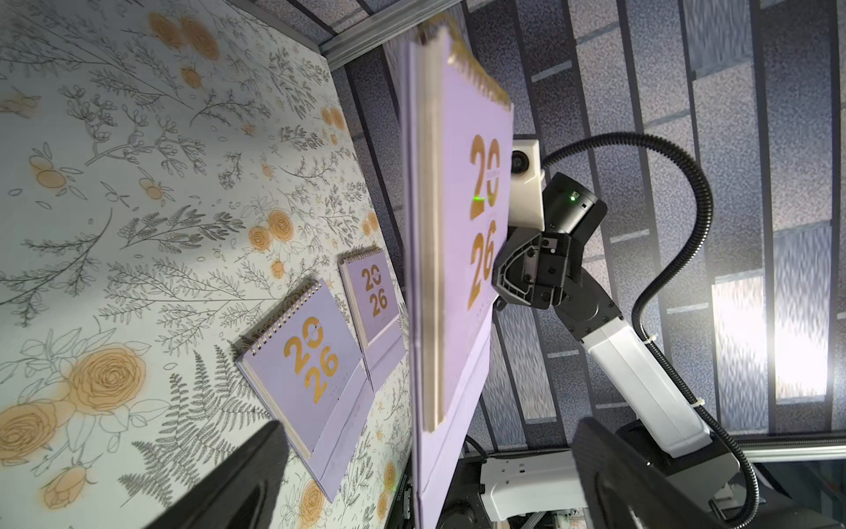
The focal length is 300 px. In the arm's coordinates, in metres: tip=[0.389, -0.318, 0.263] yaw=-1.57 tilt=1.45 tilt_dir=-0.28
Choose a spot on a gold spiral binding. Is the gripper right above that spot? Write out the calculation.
Gold spiral binding: pixel (309, 291)
Going straight down, the gripper lands at: (34, 498)
Offset right in the picture ≈ 0.115 m
Offset up in the picture ≈ 0.223 m
Picture right, in the arm's axes = (cos(yaw), sin(yaw)) = (cos(-1.57), sin(-1.57)) = (0.001, -1.000)
Picture up, in the arm's axes = (-sin(yaw), cos(yaw)) = (1.000, 0.001)
Move = offset right × picture right + offset up × picture up = 0.115 × (0.001, -1.000) + 0.223 × (1.000, 0.001) = (0.223, -0.115) m
Target = tip + move = (0.389, -0.318) + (0.223, -0.115) = (0.612, -0.433) m
Distance to move = √(0.223² + (-0.115)²) = 0.251 m
Lined up (within 0.02 m)? 0.251 ≥ 0.02, so no
